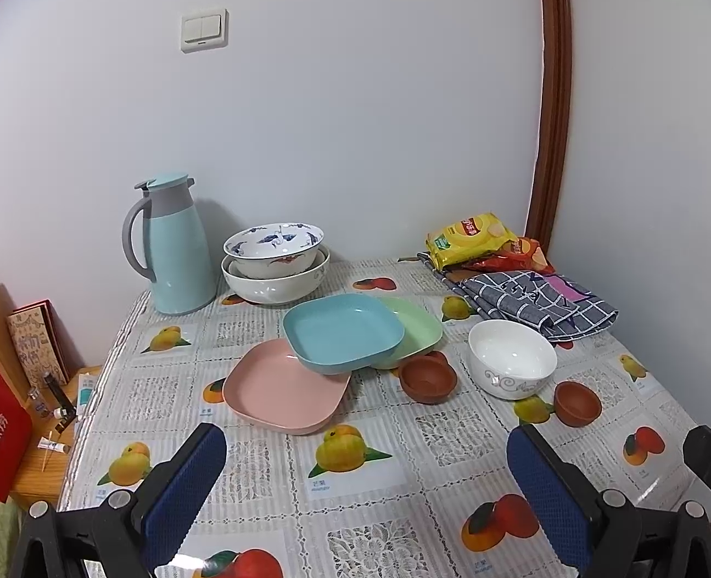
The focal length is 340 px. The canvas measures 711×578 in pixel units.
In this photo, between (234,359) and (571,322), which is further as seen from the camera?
(571,322)

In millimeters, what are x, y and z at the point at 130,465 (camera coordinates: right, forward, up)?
(-257, 278, -186)

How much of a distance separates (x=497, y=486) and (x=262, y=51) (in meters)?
0.78

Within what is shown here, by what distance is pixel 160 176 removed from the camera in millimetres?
485

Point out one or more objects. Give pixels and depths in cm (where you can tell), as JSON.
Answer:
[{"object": "large plain white ceramic bowl", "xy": [277, 281], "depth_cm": 51.6}, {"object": "square blue plastic plate", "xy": [341, 334], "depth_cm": 44.3}, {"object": "blue-patterned ceramic bowl", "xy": [274, 248]}, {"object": "square pink plastic plate", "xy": [285, 388], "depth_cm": 39.5}, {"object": "square green plastic plate", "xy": [417, 325], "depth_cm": 51.0}]

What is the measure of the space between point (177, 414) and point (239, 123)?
0.52 m

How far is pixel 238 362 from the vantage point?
40.1 cm

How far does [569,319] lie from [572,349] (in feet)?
0.21

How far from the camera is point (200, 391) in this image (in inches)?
15.35

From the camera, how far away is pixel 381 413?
370 mm

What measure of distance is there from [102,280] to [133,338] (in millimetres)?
256

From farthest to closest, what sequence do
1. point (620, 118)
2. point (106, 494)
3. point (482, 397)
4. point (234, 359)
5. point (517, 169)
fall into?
1. point (517, 169)
2. point (620, 118)
3. point (234, 359)
4. point (482, 397)
5. point (106, 494)

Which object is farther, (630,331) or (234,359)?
(630,331)

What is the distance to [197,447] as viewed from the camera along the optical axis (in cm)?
8.5

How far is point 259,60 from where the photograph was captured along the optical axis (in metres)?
0.53

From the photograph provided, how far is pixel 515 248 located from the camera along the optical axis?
0.69 metres

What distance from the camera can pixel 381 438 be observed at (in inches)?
13.32

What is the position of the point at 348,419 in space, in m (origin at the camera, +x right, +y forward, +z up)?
(-0.009, 0.364, -0.147)
